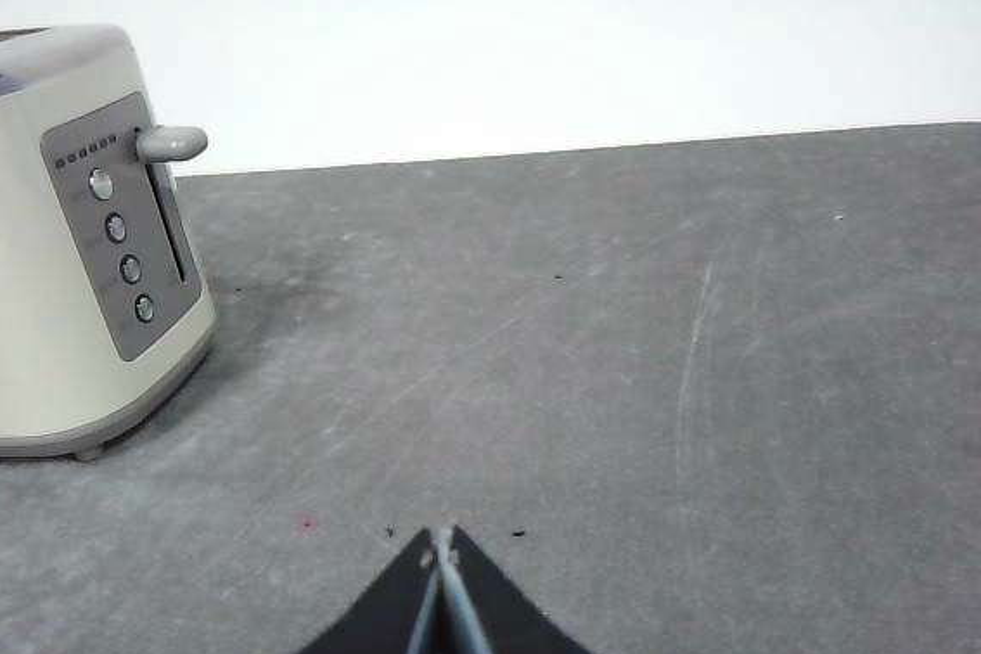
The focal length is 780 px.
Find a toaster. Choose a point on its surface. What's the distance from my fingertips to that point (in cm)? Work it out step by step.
Where the fingertips would meet: at (447, 583), depth ≈ 12.3 cm
Toaster: at (21, 244), depth ≈ 32.6 cm
Forward = object depth - fingertip depth = 32.6 - 12.3 = 20.3 cm
Right of the fingertips ≈ -17.5 cm
Down from the fingertips ≈ -9.3 cm
Distance = sqrt(forward^2 + right^2 + down^2) = sqrt(20.3^2 + (-17.5)^2 + (-9.3)^2) = 28.4 cm
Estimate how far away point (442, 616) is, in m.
0.11
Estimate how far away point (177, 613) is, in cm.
29.5
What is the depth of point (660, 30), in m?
0.68
